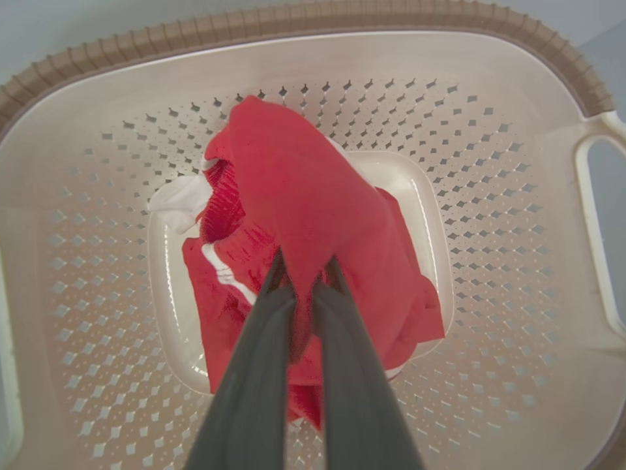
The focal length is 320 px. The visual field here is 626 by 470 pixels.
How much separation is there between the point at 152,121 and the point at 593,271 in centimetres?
26.3

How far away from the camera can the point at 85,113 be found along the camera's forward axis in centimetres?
15.7

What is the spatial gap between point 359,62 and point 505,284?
18.6 cm

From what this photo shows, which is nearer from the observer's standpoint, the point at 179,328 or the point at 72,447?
the point at 72,447

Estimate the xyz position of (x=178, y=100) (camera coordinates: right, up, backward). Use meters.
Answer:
(-0.075, 0.075, -0.176)

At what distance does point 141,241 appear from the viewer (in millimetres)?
236

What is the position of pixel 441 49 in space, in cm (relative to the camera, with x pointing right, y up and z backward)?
(6.6, 9.5, -16.1)

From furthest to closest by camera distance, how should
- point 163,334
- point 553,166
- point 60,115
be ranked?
point 163,334 > point 553,166 > point 60,115

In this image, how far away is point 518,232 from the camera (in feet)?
0.721

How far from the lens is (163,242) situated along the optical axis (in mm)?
263

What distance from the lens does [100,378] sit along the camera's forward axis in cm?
18.5

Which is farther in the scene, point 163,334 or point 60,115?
point 163,334

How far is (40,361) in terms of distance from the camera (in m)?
0.150

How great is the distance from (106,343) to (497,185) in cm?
28.0

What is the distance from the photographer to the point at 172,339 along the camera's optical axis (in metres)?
0.258

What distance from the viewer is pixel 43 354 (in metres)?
0.152

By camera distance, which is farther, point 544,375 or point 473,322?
point 473,322

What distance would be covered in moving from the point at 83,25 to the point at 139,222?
0.125m

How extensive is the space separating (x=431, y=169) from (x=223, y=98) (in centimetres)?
18.4

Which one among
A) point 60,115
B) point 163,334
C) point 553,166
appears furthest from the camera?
point 163,334

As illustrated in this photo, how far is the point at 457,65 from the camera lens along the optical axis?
0.171 m

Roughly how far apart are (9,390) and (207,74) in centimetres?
16.9

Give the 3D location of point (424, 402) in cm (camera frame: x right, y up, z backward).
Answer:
(7.9, -11.8, -22.8)
